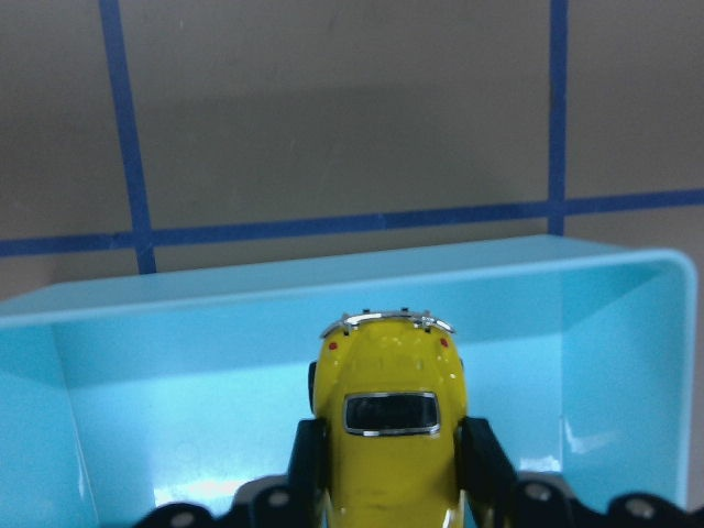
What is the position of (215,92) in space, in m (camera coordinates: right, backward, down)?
(-0.075, -0.277, -0.093)

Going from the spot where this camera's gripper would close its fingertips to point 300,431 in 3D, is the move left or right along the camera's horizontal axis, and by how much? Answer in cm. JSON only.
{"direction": "left", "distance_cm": 2.7}

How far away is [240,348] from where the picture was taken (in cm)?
30.3

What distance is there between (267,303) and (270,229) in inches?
1.69

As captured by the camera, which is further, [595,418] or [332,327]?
[595,418]

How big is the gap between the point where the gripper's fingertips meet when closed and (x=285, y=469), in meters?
0.179

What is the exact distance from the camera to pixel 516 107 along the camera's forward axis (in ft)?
0.941

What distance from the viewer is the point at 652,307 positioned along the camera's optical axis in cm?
25.2

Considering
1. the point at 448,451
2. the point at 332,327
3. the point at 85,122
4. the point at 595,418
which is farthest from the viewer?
the point at 595,418

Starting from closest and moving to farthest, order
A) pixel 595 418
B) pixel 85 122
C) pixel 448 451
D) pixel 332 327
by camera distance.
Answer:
1. pixel 448 451
2. pixel 332 327
3. pixel 85 122
4. pixel 595 418

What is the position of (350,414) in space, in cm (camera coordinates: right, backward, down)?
(-0.1, -14.5, 4.3)

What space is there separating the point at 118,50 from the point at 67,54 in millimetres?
27

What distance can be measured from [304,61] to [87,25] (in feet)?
0.374

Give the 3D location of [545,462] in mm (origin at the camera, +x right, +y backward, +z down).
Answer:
(123, -329, 128)

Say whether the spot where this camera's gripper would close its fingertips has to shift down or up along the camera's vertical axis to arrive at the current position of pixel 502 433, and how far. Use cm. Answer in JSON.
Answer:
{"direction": "down", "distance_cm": 5.0}

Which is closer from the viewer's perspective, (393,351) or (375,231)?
(393,351)

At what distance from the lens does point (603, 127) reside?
11.49 inches

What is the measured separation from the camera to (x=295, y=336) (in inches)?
11.94

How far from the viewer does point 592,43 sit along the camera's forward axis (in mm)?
282

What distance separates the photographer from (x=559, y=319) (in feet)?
1.018

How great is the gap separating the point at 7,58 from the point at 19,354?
15.6 cm

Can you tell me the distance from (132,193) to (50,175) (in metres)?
0.045

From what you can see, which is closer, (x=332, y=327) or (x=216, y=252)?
(x=332, y=327)

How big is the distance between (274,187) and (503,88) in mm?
139

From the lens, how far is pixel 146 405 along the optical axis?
30.6 cm

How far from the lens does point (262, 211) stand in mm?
291

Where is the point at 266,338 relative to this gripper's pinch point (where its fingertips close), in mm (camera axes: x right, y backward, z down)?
(-64, -143, -14)
